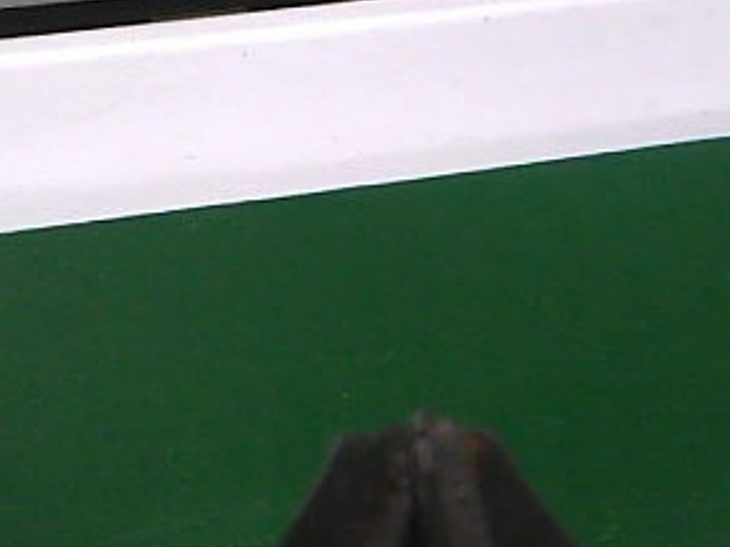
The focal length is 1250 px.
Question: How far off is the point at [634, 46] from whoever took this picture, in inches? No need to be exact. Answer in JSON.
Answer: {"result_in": 21}

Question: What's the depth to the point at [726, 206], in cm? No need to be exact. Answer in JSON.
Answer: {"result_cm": 40}

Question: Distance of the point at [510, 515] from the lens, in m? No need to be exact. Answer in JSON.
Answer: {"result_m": 0.09}

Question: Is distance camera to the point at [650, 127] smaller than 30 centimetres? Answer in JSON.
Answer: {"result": false}

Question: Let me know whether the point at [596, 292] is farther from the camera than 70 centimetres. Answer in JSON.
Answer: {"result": false}

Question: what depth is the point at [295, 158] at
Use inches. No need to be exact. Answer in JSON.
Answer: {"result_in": 20}

